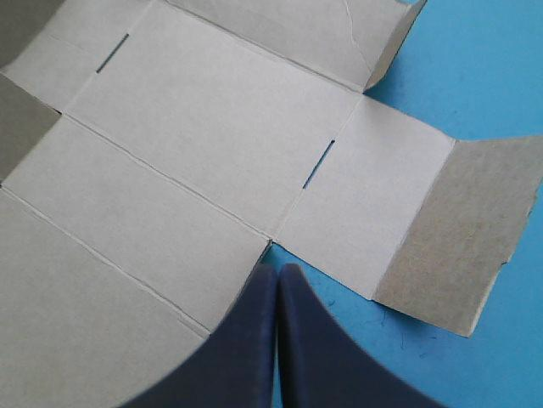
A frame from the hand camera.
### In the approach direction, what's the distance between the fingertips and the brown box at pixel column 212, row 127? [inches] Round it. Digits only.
13

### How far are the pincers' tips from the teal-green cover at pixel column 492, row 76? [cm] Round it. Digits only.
42

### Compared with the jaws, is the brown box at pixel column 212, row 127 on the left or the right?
left

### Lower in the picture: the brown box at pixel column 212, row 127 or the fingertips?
the fingertips

